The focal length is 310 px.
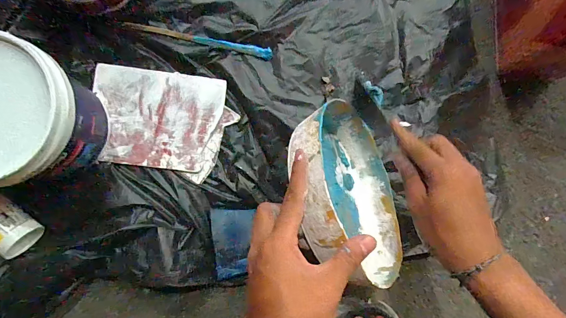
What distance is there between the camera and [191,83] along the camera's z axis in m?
0.42

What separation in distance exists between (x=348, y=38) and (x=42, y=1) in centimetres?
39.5

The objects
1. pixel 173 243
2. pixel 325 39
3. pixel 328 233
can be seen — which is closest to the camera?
pixel 328 233

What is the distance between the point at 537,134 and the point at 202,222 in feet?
1.69

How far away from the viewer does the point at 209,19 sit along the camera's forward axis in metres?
0.44

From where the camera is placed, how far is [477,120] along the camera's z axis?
0.46 m

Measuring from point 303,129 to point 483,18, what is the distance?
0.37 m

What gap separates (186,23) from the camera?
43.4 centimetres

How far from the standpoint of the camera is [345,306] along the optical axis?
0.41 meters

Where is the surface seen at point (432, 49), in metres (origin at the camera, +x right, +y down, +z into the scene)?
(0.219, -0.161, 0.460)

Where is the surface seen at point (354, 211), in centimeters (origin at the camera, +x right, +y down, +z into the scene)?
(9.3, 6.8, 40.7)

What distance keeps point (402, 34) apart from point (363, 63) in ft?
0.24

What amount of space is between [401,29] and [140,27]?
1.212ft

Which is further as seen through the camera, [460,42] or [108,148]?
[460,42]

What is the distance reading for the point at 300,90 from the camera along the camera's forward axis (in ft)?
1.44

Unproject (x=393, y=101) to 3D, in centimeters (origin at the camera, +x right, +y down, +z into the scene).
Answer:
(16.0, -8.4, 45.5)

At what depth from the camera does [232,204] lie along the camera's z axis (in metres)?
0.42

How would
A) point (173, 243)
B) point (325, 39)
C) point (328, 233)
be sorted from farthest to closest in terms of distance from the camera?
point (325, 39)
point (173, 243)
point (328, 233)

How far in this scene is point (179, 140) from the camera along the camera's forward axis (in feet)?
1.39

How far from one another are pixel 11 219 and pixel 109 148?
133 mm

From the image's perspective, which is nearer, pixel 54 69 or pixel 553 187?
pixel 54 69

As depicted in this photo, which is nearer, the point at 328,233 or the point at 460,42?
the point at 328,233

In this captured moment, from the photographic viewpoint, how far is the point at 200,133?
0.42 m
